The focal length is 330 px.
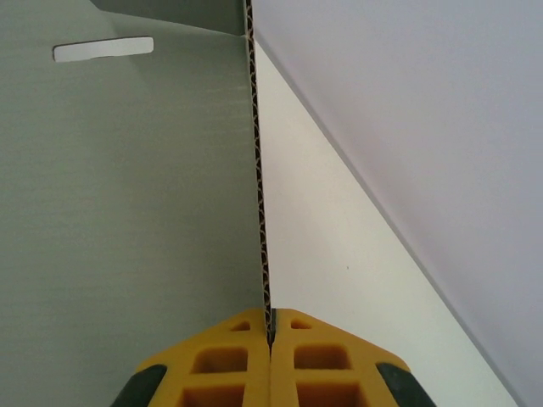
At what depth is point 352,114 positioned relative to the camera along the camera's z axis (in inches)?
18.02

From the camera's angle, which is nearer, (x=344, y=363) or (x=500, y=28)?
(x=344, y=363)

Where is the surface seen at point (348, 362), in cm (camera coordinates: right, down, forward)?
(1.5, 3.2, 6.5)

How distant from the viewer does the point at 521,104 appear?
337mm

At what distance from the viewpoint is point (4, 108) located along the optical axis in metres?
0.109

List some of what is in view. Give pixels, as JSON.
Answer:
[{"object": "paper box", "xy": [128, 213]}]

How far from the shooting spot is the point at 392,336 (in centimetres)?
35.4

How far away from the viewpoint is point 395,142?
0.435 metres

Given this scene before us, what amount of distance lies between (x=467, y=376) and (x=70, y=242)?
46.5 centimetres

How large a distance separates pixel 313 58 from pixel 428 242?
302 mm

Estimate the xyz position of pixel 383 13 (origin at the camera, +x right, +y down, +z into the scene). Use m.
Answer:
(0.132, -0.226, 0.392)

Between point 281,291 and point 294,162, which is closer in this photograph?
point 281,291

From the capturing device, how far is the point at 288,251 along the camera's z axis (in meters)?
0.322

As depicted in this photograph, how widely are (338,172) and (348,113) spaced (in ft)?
0.311

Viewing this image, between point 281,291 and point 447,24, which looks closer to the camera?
point 281,291

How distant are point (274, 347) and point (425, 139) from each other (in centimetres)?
40.5

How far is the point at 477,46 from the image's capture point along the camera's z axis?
1.129ft

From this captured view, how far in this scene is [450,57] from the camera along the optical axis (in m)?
0.363
